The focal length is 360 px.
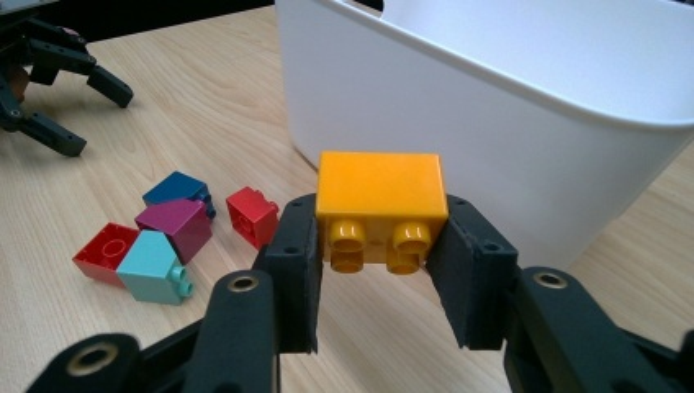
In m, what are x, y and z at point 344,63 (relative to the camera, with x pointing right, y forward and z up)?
(-0.001, 0.201, 0.076)

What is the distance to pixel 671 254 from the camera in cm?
26.8

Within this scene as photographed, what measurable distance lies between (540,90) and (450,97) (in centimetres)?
3.8

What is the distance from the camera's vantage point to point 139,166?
0.305 meters

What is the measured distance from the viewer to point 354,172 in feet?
0.311

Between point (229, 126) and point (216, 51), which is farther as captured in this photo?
point (216, 51)

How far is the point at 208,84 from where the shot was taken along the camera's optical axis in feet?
1.348

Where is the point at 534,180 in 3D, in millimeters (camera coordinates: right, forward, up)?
(78, 145, 7)

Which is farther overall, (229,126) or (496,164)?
(229,126)

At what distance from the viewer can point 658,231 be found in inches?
11.15

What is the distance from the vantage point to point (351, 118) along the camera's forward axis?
224mm

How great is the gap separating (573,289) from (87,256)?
24.9 centimetres

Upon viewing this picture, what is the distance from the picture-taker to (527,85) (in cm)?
12.7

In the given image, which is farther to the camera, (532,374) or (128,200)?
(128,200)

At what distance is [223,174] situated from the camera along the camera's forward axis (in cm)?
30.3

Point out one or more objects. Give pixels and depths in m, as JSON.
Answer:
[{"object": "white bin", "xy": [524, 154], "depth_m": 0.142}, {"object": "orange brick", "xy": [380, 197], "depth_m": 0.090}]

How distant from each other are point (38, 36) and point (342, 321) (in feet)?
1.193

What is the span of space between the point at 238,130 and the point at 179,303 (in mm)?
188
